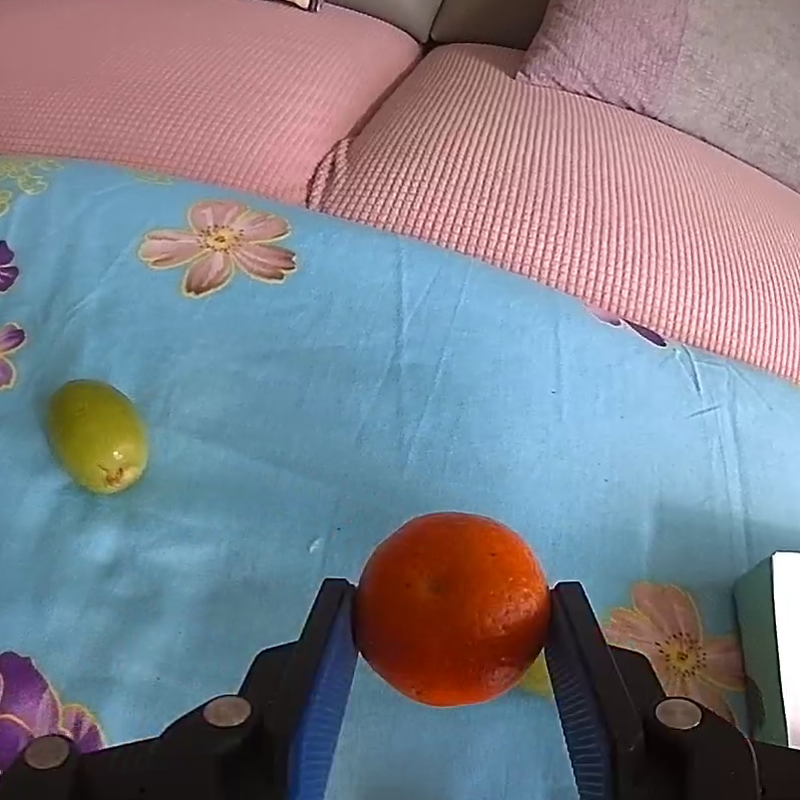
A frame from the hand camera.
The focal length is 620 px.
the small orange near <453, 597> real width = 3.6 centimetres
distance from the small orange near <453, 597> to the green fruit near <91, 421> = 17.4 centimetres
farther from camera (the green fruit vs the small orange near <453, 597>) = the green fruit
